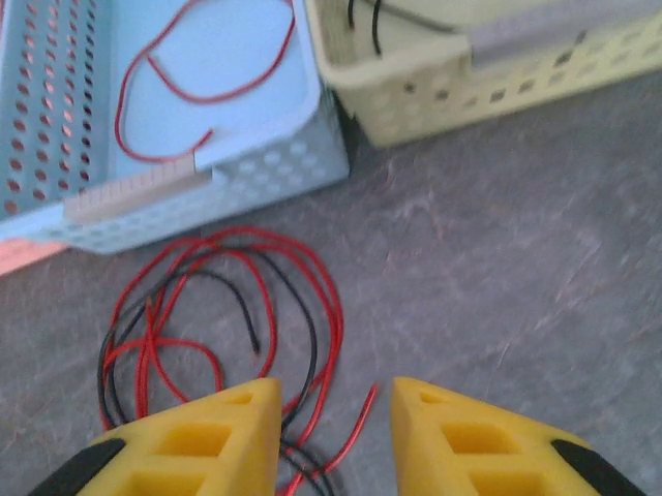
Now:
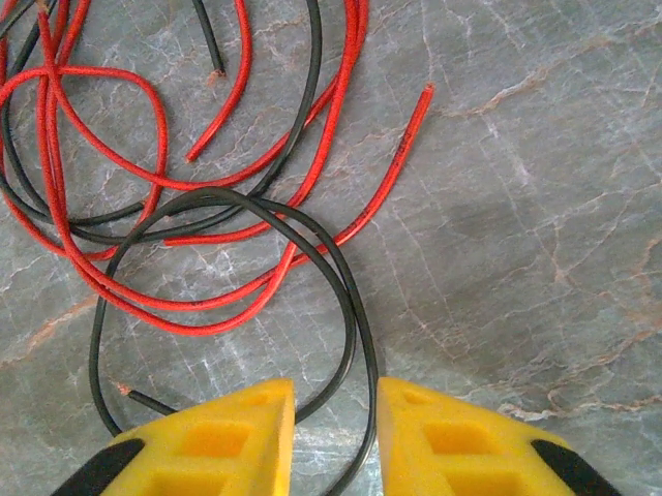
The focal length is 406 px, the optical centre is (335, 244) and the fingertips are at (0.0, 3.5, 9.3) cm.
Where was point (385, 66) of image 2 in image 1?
[352, 361]
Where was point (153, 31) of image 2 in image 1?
[215, 320]
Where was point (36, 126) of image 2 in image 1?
[133, 371]
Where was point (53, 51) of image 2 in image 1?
[152, 323]
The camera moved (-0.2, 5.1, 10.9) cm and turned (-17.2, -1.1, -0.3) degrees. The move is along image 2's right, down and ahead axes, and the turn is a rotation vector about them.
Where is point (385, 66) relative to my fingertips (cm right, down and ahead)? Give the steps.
Same point in image 1: (352, 361)
Lens distortion: small
Corrected for the turn = (352, 361) rotated by (17.2, 1.1, 0.3) degrees = (359, 236)
Shift in y = 236 - 66 = 170 px
Pixels from centre = 236 - 244 = -8 px
Depth = (focal length * move down - pixels from centre * move ahead) / shift = (406 * 5.1 - (-8) * 10.9) / 170 = (2070.6 - (-87.2)) / 170 = 2157.8 / 170 = 12.7 cm
Right of the camera = (x - centre x) * depth / focal length = (385 - 335) * 12.7 / 406 = 1.6 cm
Down from the camera = (y - centre y) * depth / focal length = (66 - 244) * 12.7 / 406 = -5.6 cm
Offset = (right, down, depth) - fingertips = (1.6, -5.6, 12.7) - (0.0, 3.5, 9.3) = (1.6, -9.1, 3.4) cm
If I closed now, would that point be between the fingertips? no
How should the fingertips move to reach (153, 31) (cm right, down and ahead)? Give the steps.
Same point in image 1: (215, 320)
Lens distortion: small
Corrected for the turn = (215, 320) rotated by (17.2, 1.1, 0.3) degrees = (225, 196)
Shift in y = 196 - 31 = 165 px
Pixels from centre = 196 - 244 = -48 px
Depth = (focal length * move down - pixels from centre * move ahead) / shift = (406 * 5.1 - (-48) * 10.9) / 165 = (2070.6 - (-523.2)) / 165 = 2593.8 / 165 = 15.7 cm
Right of the camera ~ -7.1 cm
Down from the camera ~ -8.4 cm
Offset = (right, down, depth) - fingertips = (-7.1, -8.4, 15.7) - (0.0, 3.5, 9.3) = (-7.1, -11.9, 6.4) cm
If I closed now, would that point be between the fingertips? no
